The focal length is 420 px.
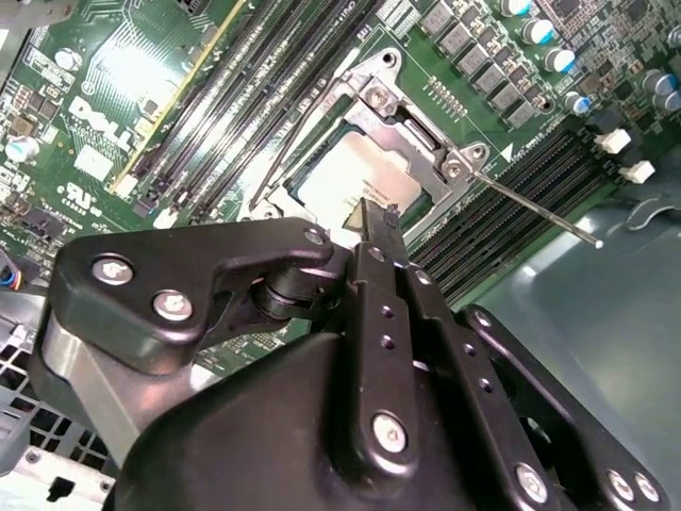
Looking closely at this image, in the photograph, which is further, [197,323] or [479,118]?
[479,118]

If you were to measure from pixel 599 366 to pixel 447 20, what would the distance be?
14.0 centimetres

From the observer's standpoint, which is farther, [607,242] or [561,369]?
[607,242]

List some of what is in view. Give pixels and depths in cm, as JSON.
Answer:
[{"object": "thin metal lever rod", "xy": [532, 207], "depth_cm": 14.6}]

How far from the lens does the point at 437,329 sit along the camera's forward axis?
98 millimetres

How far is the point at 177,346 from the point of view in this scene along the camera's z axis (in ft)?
0.217

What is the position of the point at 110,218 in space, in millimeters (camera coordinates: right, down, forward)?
(-107, -16, 196)

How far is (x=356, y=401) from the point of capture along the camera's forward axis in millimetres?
65

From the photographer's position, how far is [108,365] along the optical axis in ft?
0.220

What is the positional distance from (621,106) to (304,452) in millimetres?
191

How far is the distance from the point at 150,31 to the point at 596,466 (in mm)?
190

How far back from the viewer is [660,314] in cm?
15.2

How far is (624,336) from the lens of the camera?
0.158m

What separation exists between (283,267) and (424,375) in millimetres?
41

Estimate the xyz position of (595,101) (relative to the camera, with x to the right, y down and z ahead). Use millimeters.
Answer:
(107, -63, 174)

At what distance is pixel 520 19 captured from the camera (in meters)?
0.157

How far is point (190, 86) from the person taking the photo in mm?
164

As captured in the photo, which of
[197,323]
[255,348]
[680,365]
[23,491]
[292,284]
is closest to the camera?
[197,323]
